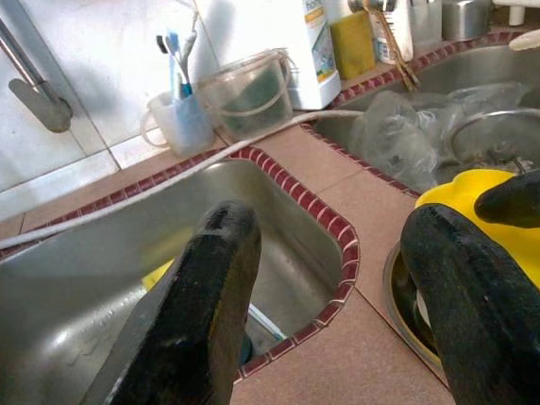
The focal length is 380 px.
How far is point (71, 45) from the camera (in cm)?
46.6
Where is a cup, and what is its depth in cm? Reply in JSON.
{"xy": [181, 119], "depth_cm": 50.3}
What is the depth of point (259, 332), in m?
0.458
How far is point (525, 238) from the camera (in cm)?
22.9
